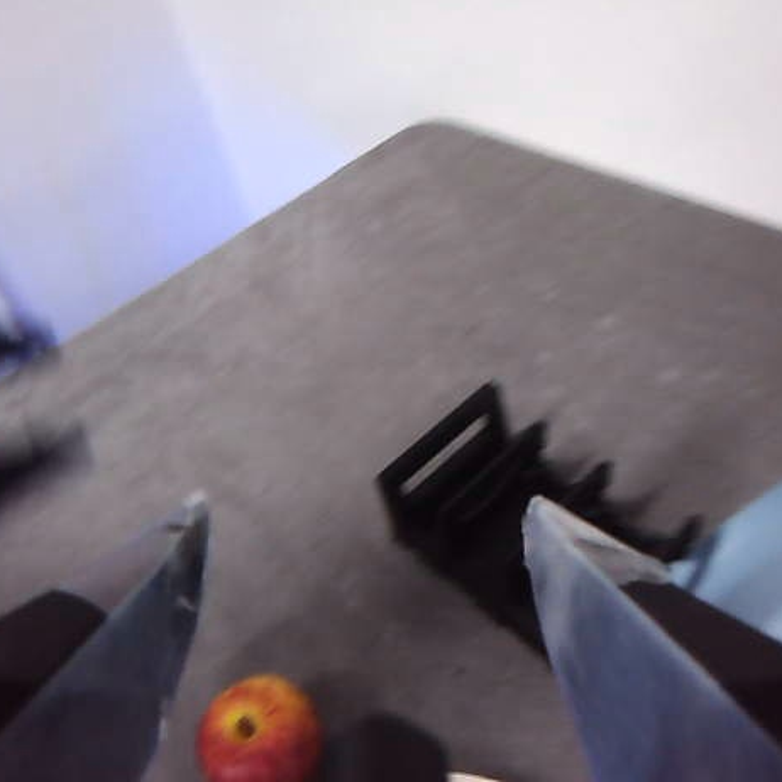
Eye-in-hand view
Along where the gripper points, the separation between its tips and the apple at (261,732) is 8.4 inches.
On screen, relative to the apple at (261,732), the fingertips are higher.
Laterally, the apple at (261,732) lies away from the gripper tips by 2.4 inches left.
